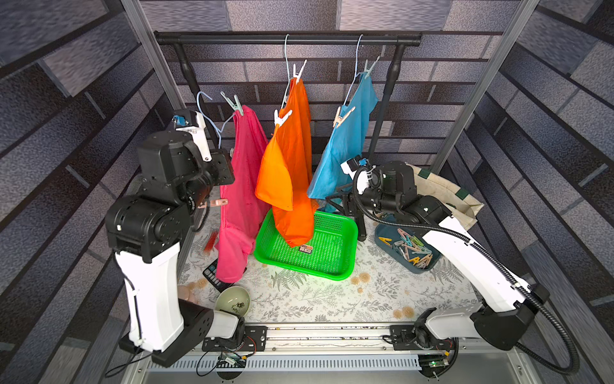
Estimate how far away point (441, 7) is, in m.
0.736
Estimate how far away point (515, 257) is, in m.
0.761
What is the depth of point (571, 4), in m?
0.600
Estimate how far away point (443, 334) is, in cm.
60.7
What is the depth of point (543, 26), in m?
0.673
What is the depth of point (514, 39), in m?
0.766
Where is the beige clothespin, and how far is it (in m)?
(339, 119), 0.603 m
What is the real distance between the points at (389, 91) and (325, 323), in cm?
77.2
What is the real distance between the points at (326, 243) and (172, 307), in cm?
66.4
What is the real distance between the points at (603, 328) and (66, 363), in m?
1.242
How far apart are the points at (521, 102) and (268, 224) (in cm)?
96.7
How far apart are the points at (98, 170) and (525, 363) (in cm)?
136.3
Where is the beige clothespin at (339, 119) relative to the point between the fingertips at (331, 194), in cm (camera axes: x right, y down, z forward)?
1.5, -19.6, -6.7
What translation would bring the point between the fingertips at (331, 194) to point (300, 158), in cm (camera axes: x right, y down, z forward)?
-9.5, -12.7, 15.3
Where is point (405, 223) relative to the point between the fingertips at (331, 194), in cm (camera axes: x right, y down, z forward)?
14.3, 6.1, -17.5
